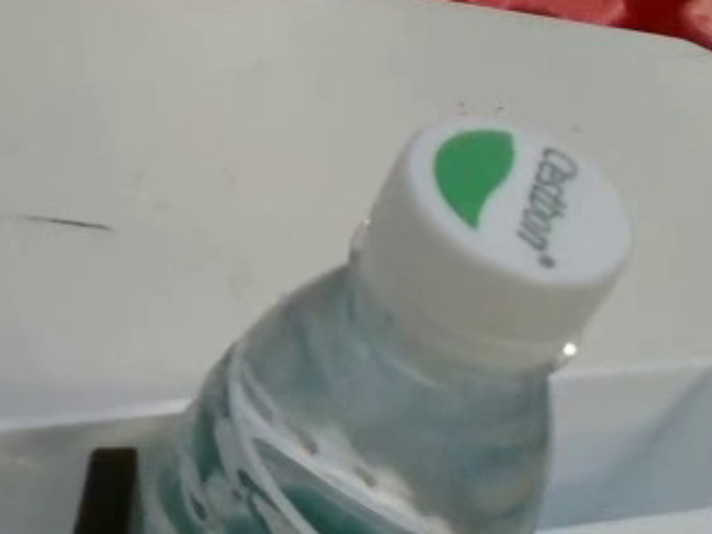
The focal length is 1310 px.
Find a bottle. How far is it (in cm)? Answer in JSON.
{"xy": [342, 495], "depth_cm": 18.9}
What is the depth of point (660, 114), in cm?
54.3
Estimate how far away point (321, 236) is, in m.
0.444
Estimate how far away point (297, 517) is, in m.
0.192
